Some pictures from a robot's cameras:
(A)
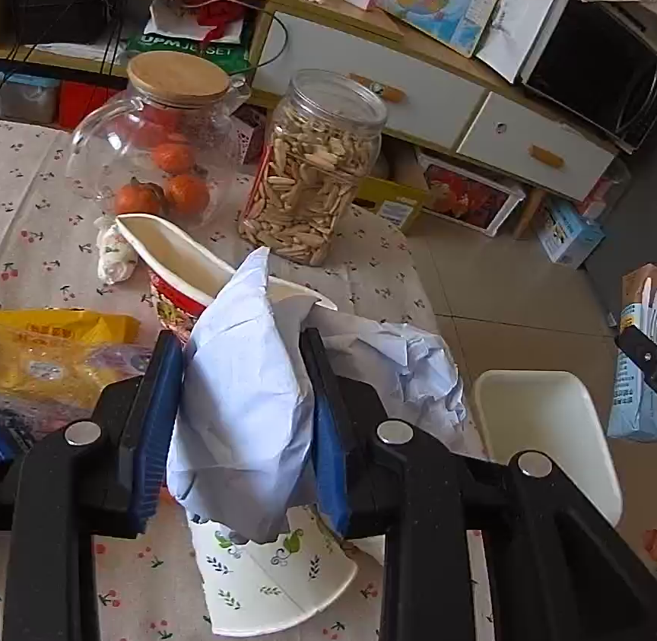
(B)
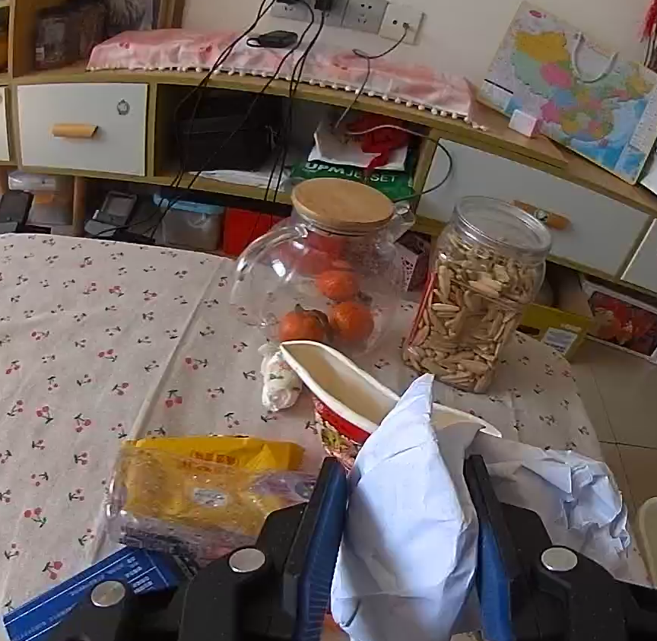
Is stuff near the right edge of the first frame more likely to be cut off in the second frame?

yes

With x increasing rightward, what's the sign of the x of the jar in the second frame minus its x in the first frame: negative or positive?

positive

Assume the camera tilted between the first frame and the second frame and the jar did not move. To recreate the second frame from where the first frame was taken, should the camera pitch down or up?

up

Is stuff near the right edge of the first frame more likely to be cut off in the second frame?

yes

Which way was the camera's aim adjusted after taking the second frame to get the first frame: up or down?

down

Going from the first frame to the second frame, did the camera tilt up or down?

up

